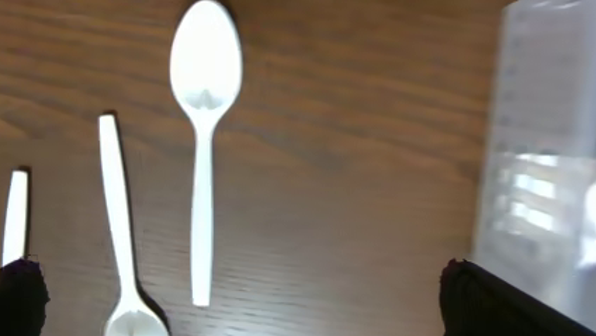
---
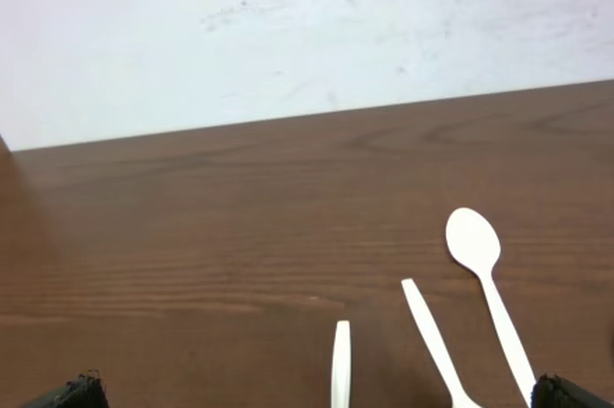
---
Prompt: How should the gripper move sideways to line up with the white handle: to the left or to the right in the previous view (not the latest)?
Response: left

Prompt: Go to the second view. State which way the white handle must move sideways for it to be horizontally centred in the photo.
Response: left

